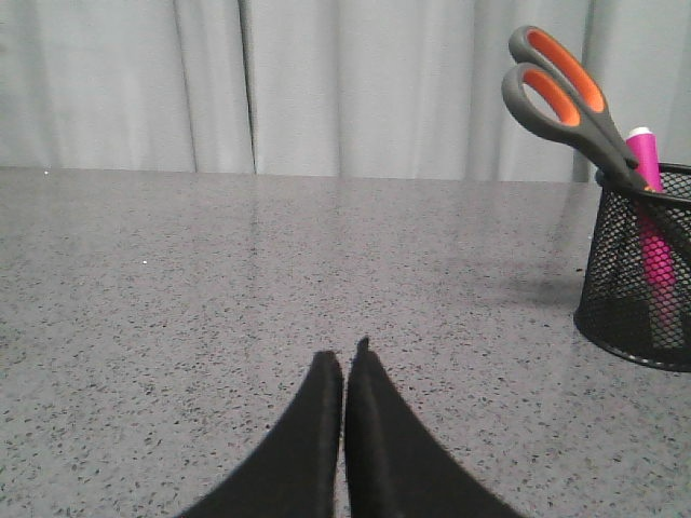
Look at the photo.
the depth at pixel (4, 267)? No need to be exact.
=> 39 centimetres
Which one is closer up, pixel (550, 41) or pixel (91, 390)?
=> Pixel (91, 390)
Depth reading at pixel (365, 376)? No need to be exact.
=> 10 centimetres
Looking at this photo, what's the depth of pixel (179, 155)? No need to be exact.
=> 65 centimetres
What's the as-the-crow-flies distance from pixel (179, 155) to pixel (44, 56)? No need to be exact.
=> 19 centimetres
